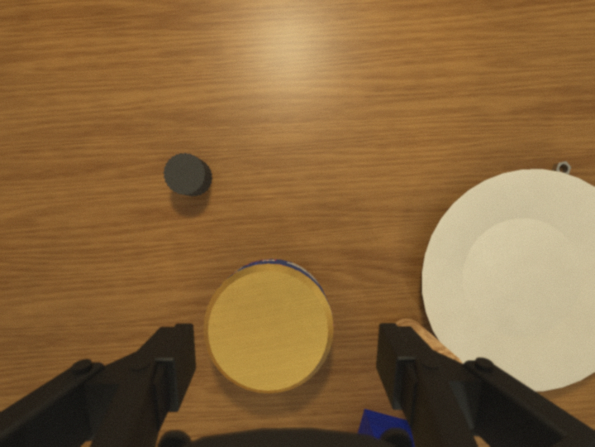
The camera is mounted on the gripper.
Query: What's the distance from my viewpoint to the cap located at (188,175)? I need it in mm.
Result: 223 mm
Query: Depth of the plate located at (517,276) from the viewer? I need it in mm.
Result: 242 mm
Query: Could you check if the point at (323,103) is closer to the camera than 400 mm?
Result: yes
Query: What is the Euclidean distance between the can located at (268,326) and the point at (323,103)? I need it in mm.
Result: 163 mm
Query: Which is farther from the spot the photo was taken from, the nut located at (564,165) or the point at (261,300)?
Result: the nut located at (564,165)
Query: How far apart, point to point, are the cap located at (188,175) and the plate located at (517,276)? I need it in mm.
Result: 248 mm
